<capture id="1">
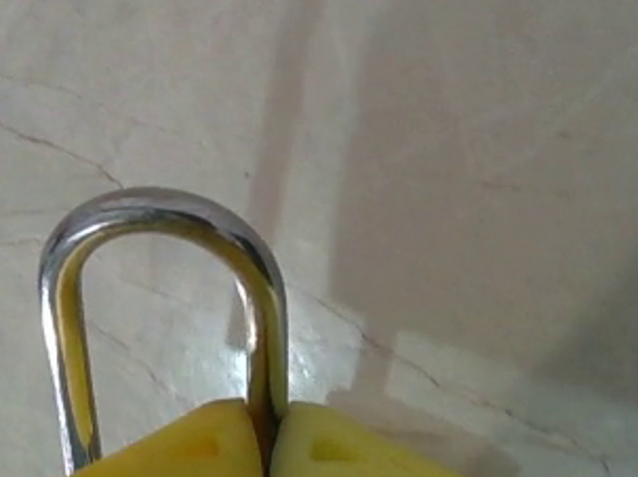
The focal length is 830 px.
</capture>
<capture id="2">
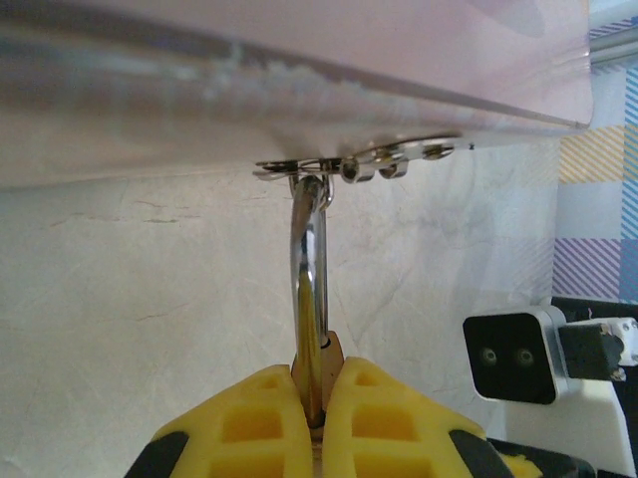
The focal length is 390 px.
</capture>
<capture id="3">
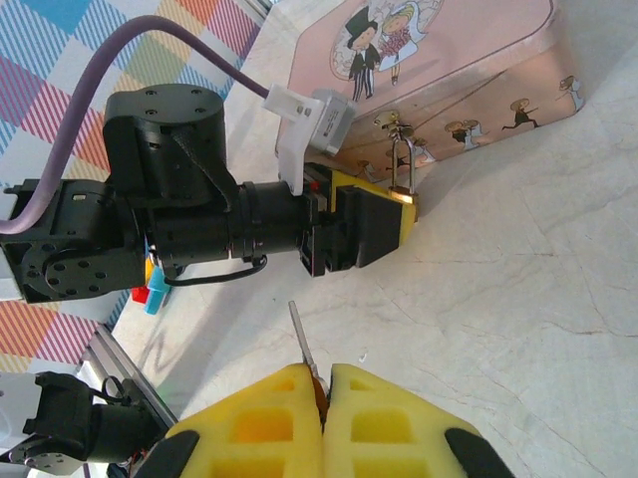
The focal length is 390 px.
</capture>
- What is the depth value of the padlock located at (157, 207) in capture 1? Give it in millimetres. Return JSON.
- {"value_mm": 87}
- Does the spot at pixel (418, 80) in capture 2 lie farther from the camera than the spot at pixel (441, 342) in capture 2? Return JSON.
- {"value": false}
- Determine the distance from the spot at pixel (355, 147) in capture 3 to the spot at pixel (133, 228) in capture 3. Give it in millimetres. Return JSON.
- {"value_mm": 190}
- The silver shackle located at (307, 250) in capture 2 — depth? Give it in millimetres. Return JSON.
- {"value_mm": 73}
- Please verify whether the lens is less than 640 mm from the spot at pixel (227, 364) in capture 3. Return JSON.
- {"value": true}
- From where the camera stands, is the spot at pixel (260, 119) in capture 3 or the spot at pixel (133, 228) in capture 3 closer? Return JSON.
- {"value": "spot at pixel (133, 228) in capture 3"}
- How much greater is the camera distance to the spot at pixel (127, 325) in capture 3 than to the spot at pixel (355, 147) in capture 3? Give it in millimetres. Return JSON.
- {"value_mm": 307}
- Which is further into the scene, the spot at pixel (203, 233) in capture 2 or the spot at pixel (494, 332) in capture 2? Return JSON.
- {"value": "spot at pixel (494, 332) in capture 2"}
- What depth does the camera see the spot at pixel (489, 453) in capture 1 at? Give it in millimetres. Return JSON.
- {"value_mm": 116}
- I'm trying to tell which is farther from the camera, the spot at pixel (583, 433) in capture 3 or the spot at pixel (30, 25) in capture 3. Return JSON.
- {"value": "spot at pixel (30, 25) in capture 3"}
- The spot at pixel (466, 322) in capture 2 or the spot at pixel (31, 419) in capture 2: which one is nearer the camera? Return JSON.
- {"value": "spot at pixel (31, 419) in capture 2"}
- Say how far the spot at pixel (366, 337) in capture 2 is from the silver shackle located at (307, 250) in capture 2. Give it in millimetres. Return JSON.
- {"value_mm": 132}
